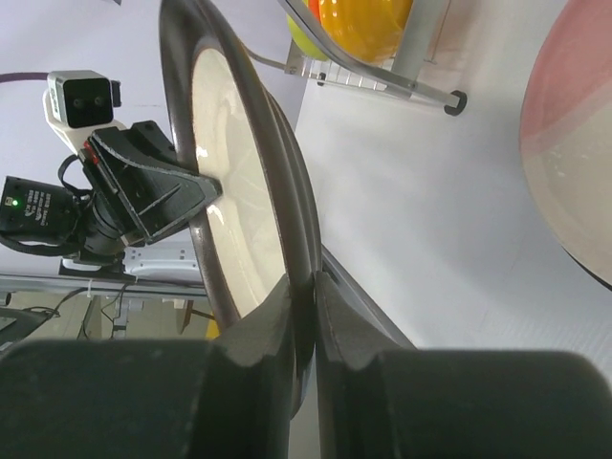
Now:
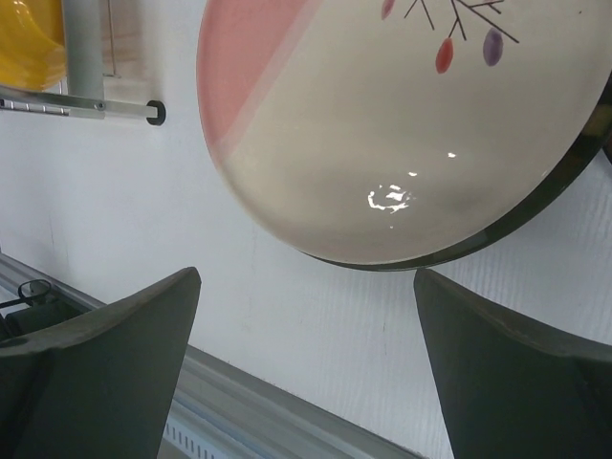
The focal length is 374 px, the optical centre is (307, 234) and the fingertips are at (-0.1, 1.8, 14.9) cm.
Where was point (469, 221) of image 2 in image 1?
out of view
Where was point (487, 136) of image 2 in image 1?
out of view
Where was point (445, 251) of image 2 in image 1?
out of view
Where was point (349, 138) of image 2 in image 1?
out of view
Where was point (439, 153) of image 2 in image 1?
out of view
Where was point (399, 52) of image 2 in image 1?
out of view
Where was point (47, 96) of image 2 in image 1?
[373, 69]
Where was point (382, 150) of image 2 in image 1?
out of view
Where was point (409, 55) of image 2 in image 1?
out of view
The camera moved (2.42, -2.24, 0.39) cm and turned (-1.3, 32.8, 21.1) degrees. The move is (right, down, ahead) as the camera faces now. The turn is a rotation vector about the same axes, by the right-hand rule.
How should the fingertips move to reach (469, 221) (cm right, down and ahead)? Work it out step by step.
In image 1: out of view, so can't triangulate
Depth ≈ 16.4 cm
Right of the camera = (x − centre x) × depth / focal length = (469 − 307) × 16.4 / 374 = 7.1 cm
Down from the camera = (y − centre y) × depth / focal length = (221 − 234) × 16.4 / 374 = -0.6 cm
From the fingertips = (right, down, depth) − fingertips = (7.1, -0.6, 16.4) − (-0.1, 1.8, 14.9) = (7.2, -2.4, 1.5) cm
Is that point where the fingertips would close? no
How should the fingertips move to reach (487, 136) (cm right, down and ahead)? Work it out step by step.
In image 1: out of view, so can't triangulate
Depth ≈ 15.9 cm
Right of the camera = (x − centre x) × depth / focal length = (487 − 307) × 15.9 / 374 = 7.7 cm
Down from the camera = (y − centre y) × depth / focal length = (136 − 234) × 15.9 / 374 = -4.2 cm
From the fingertips = (right, down, depth) − fingertips = (7.7, -4.2, 15.9) − (-0.1, 1.8, 14.9) = (7.8, -6.0, 1.0) cm
Is that point where the fingertips would close? no
